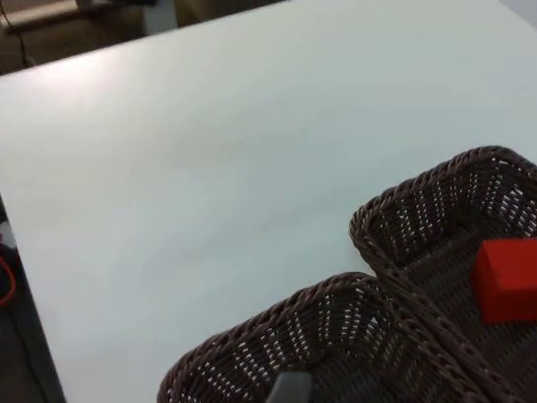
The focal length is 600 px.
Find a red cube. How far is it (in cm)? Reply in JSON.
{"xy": [515, 281], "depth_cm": 46.0}
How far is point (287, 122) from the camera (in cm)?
66.9
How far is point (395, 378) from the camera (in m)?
0.459
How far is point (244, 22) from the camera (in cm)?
78.9
